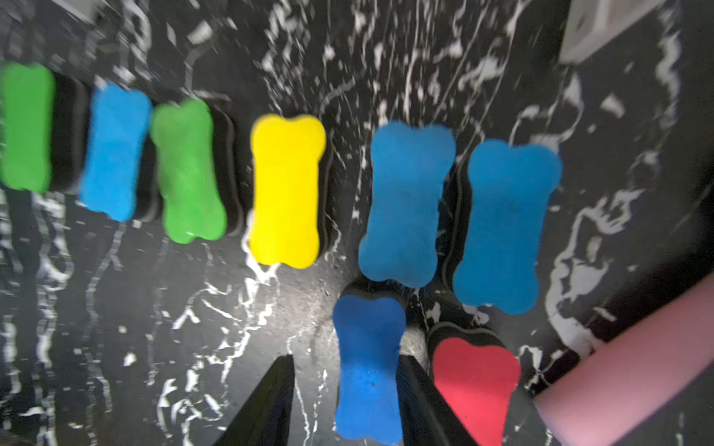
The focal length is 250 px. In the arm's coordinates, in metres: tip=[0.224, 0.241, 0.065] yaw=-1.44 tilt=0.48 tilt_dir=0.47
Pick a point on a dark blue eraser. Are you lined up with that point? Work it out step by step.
Dark blue eraser: pixel (369, 370)
Spot straight below the gripper: (355, 343)
Gap right in the image ≈ 0.006 m
Gap up in the image ≈ -0.013 m
Image right, in the arm's axes = (cos(yaw), sin(yaw)) = (cos(-1.44), sin(-1.44)) = (0.130, -0.991)
Image up, in the arm's axes = (-sin(yaw), cos(yaw)) = (0.991, 0.130)
Move = gap right × image right + gap up × image up = 0.006 × (0.130, -0.991) + (-0.013) × (0.991, 0.130) = (-0.012, -0.008) m
New position = tip + move = (0.224, 0.241) + (-0.012, -0.008) = (0.212, 0.233) m
Length of the move = √((-0.012)² + (-0.008)²) = 0.014 m
Lined up (within 0.02 m)? 0.014 < 0.02, so yes
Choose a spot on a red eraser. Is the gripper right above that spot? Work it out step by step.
Red eraser: pixel (473, 385)
Spot straight below the gripper: (355, 343)
Gap right in the image ≈ 0.055 m
Gap up in the image ≈ -0.019 m
Image right, in the arm's axes = (cos(yaw), sin(yaw)) = (cos(-1.44), sin(-1.44)) = (0.130, -0.991)
Image up, in the arm's axes = (-sin(yaw), cos(yaw)) = (0.991, 0.130)
Move = gap right × image right + gap up × image up = 0.055 × (0.130, -0.991) + (-0.019) × (0.991, 0.130) = (-0.012, -0.057) m
New position = tip + move = (0.224, 0.241) + (-0.012, -0.057) = (0.212, 0.184) m
Length of the move = √((-0.012)² + (-0.057)²) = 0.058 m
Lined up (within 0.02 m)? 0.058 ≥ 0.02, so no
